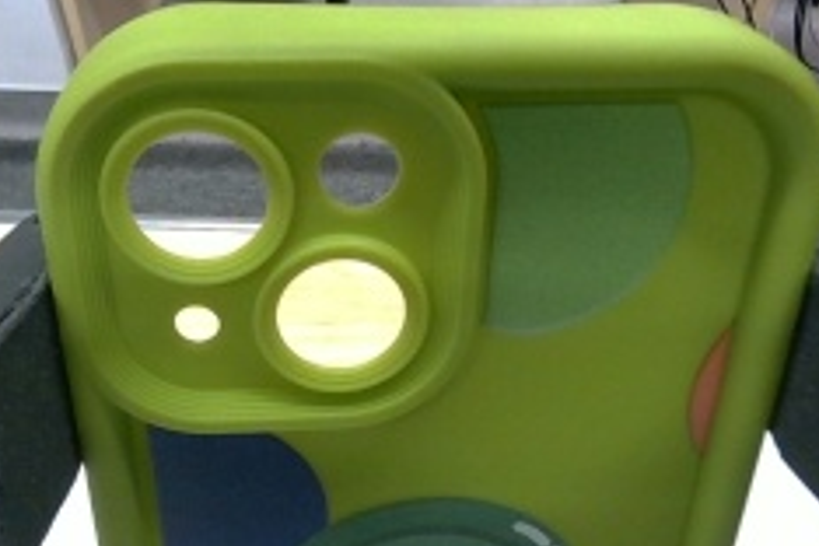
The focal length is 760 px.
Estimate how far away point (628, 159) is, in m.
0.072
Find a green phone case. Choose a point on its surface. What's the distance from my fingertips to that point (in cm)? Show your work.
Where the fingertips would meet: pixel (411, 232), depth ≈ 11.2 cm
Green phone case: pixel (435, 330), depth ≈ 7.6 cm
Forward = object depth - fingertip depth = 7.6 - 11.2 = -3.6 cm
Right of the fingertips ≈ 0.0 cm
Down from the fingertips ≈ 0.8 cm
Distance = √(forward² + right² + down²) = √((-3.6)² + 0.0² + 0.8²) = 3.7 cm
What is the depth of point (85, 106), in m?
0.065
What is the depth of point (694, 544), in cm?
8.7
